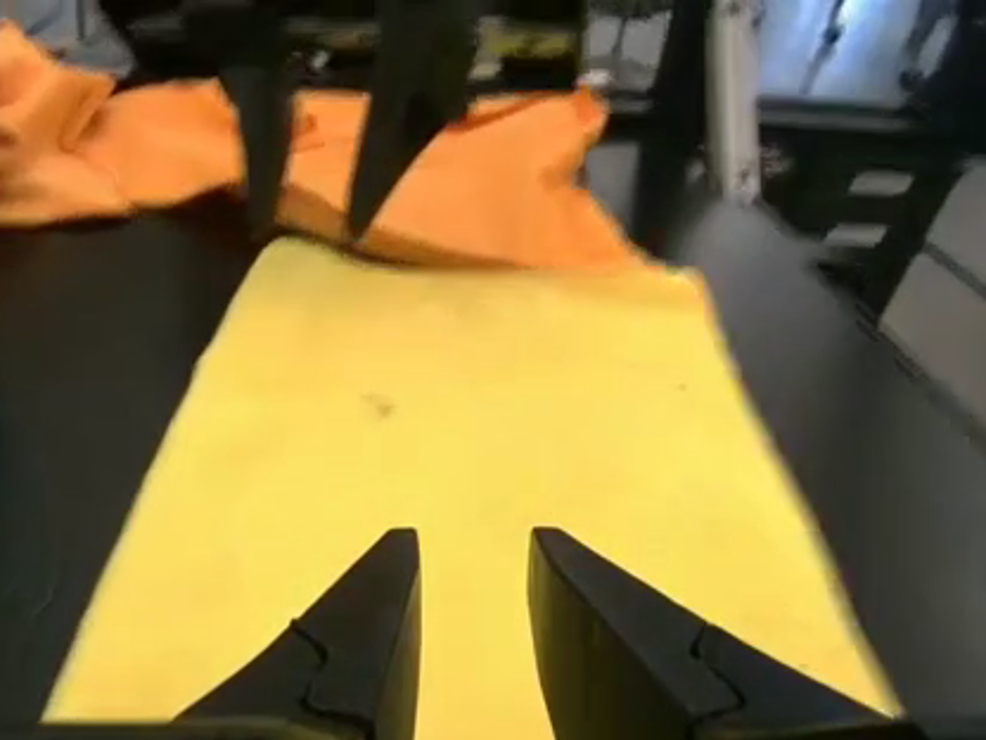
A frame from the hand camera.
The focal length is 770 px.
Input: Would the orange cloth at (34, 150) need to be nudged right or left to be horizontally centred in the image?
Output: right
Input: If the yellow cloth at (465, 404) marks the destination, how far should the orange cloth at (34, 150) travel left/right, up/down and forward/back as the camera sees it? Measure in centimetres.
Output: right by 22.6 / down by 14.4 / back by 12.6
